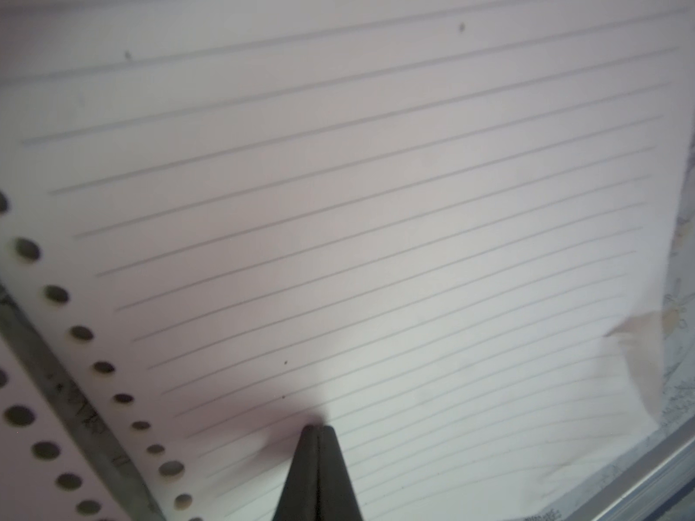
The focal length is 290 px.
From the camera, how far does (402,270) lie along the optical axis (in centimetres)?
8.1

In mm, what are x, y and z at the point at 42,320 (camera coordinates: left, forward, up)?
(64, 55, -12)

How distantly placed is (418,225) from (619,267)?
84 mm

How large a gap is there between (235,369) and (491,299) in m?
0.078

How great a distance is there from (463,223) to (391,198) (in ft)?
0.074

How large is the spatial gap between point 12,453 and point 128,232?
2.18 inches

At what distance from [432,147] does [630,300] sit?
105mm

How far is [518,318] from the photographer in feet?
0.333

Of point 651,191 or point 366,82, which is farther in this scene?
point 651,191

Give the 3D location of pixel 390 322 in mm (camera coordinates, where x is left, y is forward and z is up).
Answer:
(-12, 85, -17)

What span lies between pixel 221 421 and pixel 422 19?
0.337ft

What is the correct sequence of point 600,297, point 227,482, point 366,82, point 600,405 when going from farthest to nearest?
point 600,405 > point 600,297 > point 227,482 > point 366,82

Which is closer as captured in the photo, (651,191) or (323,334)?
(323,334)

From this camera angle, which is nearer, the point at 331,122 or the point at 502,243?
the point at 331,122

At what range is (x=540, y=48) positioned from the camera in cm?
7.4

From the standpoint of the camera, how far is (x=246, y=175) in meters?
0.061

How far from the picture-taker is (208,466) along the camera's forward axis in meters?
0.080

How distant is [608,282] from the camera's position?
111mm

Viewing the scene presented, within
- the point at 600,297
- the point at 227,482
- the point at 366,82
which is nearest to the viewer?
the point at 366,82

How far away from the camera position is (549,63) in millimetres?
76

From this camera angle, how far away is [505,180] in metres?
0.082

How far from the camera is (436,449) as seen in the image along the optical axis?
11.2 cm

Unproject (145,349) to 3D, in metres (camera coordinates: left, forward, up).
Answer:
(0.047, 0.064, -0.019)
